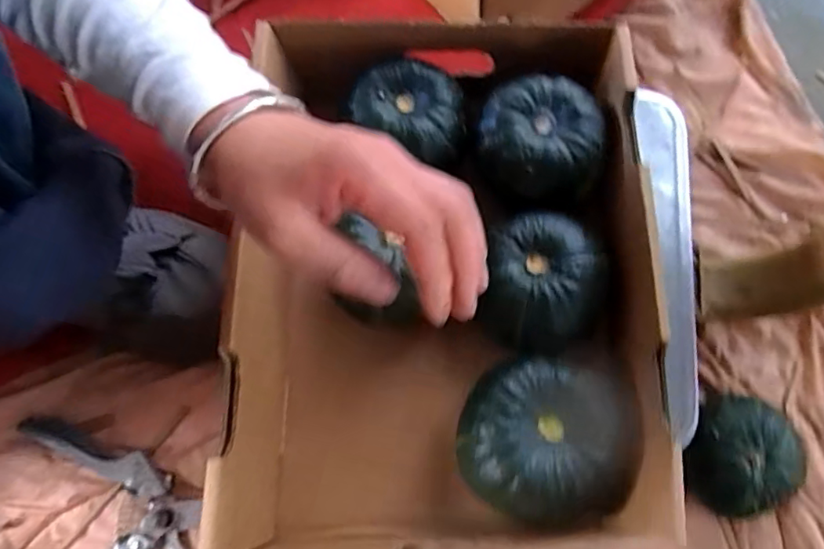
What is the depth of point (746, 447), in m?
0.42
